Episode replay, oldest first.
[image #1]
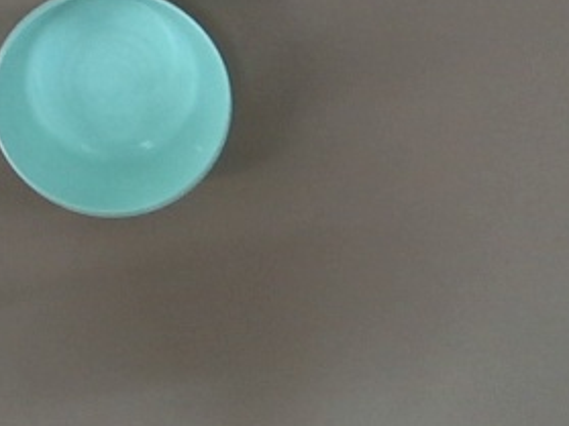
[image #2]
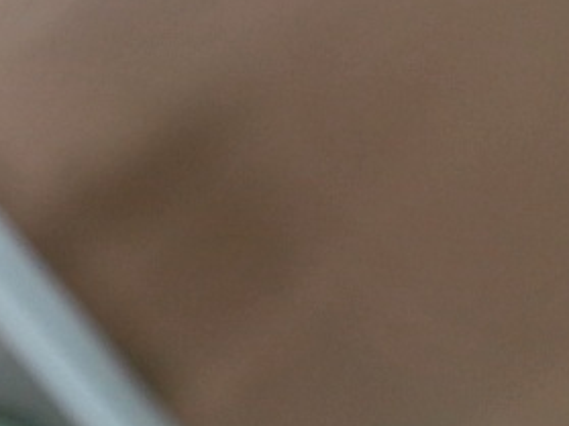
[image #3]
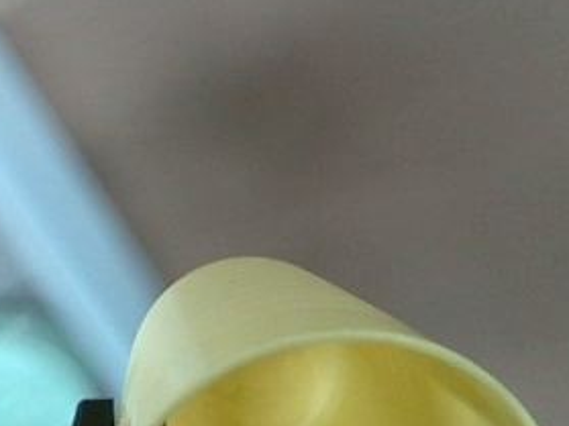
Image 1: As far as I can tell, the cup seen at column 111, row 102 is 423 millimetres from the camera.
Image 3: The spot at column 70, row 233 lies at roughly 395 millimetres from the camera.
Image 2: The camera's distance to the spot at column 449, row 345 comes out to 430 millimetres.
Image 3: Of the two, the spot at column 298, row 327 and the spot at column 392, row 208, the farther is the spot at column 392, row 208.
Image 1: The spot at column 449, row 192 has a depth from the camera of 490 millimetres.
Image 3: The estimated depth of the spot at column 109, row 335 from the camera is 402 millimetres.
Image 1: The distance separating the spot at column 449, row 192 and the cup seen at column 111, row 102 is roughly 208 millimetres.
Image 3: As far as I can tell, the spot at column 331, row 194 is 417 millimetres from the camera.
